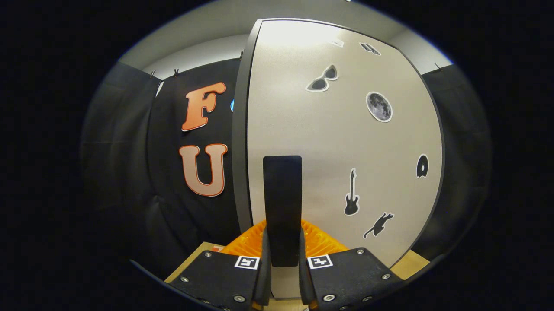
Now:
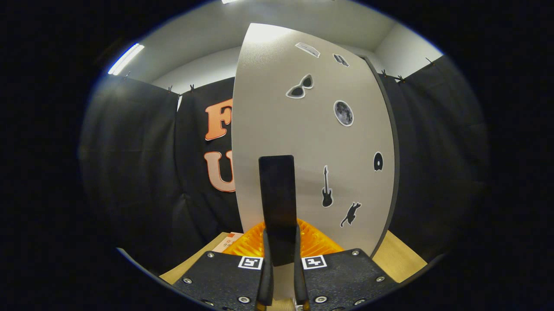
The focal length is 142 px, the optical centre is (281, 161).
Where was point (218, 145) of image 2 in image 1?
[197, 138]
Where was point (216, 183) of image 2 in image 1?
[193, 185]
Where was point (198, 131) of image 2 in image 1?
[175, 120]
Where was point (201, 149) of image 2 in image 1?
[176, 142]
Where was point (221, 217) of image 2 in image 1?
[202, 224]
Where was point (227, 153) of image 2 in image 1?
[207, 148]
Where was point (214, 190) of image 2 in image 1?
[190, 193]
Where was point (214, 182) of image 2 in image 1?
[190, 183]
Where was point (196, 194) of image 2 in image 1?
[172, 195]
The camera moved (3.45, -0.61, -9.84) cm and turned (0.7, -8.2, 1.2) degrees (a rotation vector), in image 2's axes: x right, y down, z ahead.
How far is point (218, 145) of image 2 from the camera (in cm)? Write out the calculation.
Match in image 1: (197, 138)
Lens distortion: too large to triangulate
Estimated depth: about 85.6 cm
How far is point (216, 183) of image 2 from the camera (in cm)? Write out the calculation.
Match in image 1: (193, 185)
Lens distortion: too large to triangulate
Estimated depth: about 85.1 cm
